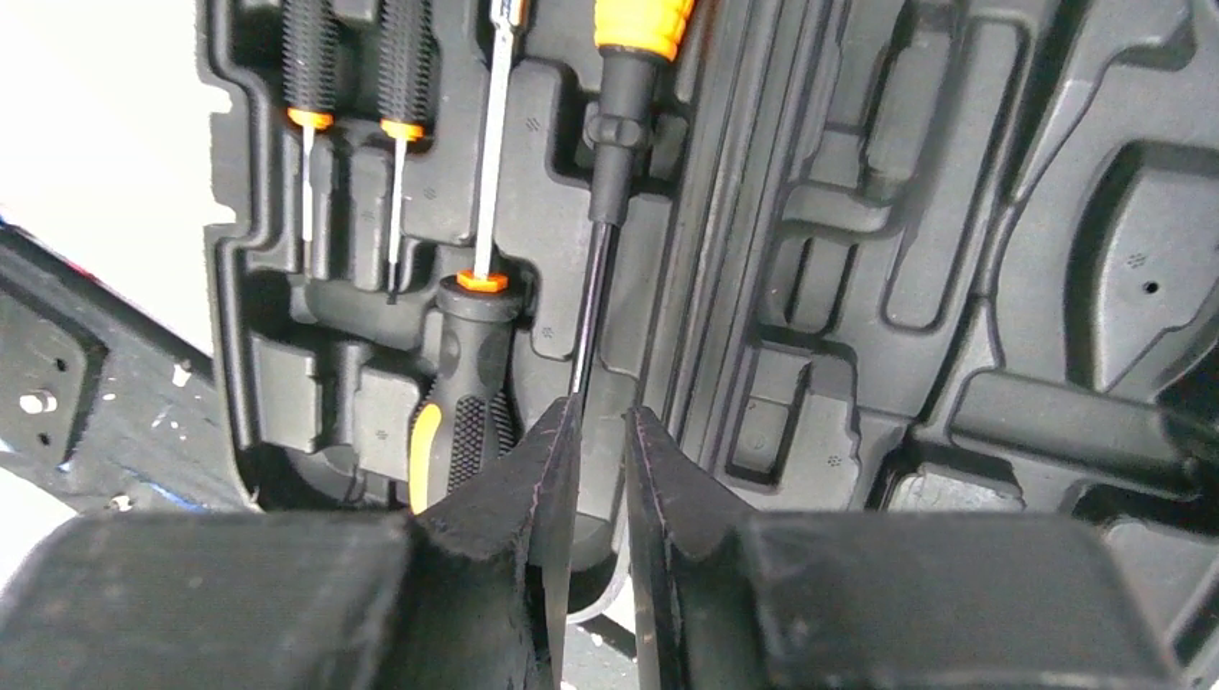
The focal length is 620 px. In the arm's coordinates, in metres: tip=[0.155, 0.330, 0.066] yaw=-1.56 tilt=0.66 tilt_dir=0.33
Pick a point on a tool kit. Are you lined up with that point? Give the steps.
Tool kit: pixel (903, 262)
Where the gripper would land if lowered straight down: (629, 377)
Gap right in the image ~ 0.073 m
Gap up in the image ~ 0.034 m
Image right, in the arm's axes = (cos(yaw), sin(yaw)) = (cos(-1.56), sin(-1.56)) = (0.011, -1.000)
Image up, in the arm's axes = (-sin(yaw), cos(yaw)) = (1.000, 0.011)
Move = gap right * image right + gap up * image up = 0.073 * (0.011, -1.000) + 0.034 * (1.000, 0.011) = (0.035, -0.073) m
Target = tip + move = (0.155, 0.330) + (0.035, -0.073) = (0.190, 0.257) m
Distance to move = sqrt(0.035**2 + (-0.073)**2) = 0.081 m
Lined up (within 0.02 m)? 0.081 >= 0.02, so no
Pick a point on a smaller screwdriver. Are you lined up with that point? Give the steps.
Smaller screwdriver: pixel (408, 42)
Where the gripper would land if lowered straight down: (629, 377)
Gap right in the image ~ -0.060 m
Gap up in the image ~ 0.092 m
Image right, in the arm's axes = (cos(yaw), sin(yaw)) = (cos(-1.56), sin(-1.56)) = (0.011, -1.000)
Image up, in the arm's axes = (-sin(yaw), cos(yaw)) = (1.000, 0.011)
Move = gap right * image right + gap up * image up = -0.060 * (0.011, -1.000) + 0.092 * (1.000, 0.011) = (0.091, 0.061) m
Target = tip + move = (0.155, 0.330) + (0.091, 0.061) = (0.246, 0.391) m
Distance to move = sqrt(0.091**2 + 0.061**2) = 0.110 m
Lined up (within 0.02 m)? 0.110 >= 0.02, so no
